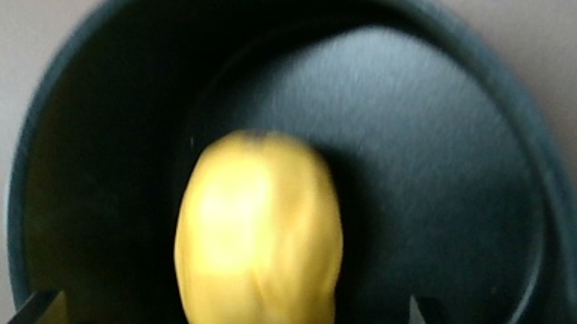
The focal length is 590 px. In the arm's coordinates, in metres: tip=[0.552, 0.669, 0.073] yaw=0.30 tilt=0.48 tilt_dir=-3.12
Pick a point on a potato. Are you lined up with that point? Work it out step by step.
Potato: at (258, 252)
Going straight down, the gripper lands at: (276, 286)
Offset right in the picture ≈ -0.006 m
Offset up in the picture ≈ 0.010 m
Picture right, in the arm's axes = (cos(yaw), sin(yaw)) = (cos(0.30), sin(0.30)) = (0.955, 0.296)
Picture up, in the arm's axes = (-sin(yaw), cos(yaw)) = (-0.296, 0.955)
Move = offset right × picture right + offset up × picture up = -0.006 × (0.955, 0.296) + 0.010 × (-0.296, 0.955) = (-0.009, 0.008) m
New position = tip + move = (0.552, 0.669) + (-0.009, 0.008) = (0.543, 0.677) m
Length of the move = √((-0.009)² + 0.008²) = 0.012 m
Lined up (within 0.02 m)? 0.012 < 0.02, so yes
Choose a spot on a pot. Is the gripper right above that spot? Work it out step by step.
Pot: at (98, 171)
Going straight down, the gripper lands at: (276, 286)
Offset right in the picture ≈ -0.081 m
Offset up in the picture ≈ 0.031 m
Picture right, in the arm's axes = (cos(yaw), sin(yaw)) = (cos(0.30), sin(0.30)) = (0.955, 0.296)
Picture up, in the arm's axes = (-sin(yaw), cos(yaw)) = (-0.296, 0.955)
Move = offset right × picture right + offset up × picture up = -0.081 × (0.955, 0.296) + 0.031 × (-0.296, 0.955) = (-0.087, 0.006) m
New position = tip + move = (0.552, 0.669) + (-0.087, 0.006) = (0.465, 0.675) m
Length of the move = √((-0.087)² + 0.006²) = 0.087 m
Lined up (within 0.02 m)? 0.087 ≥ 0.02, so no
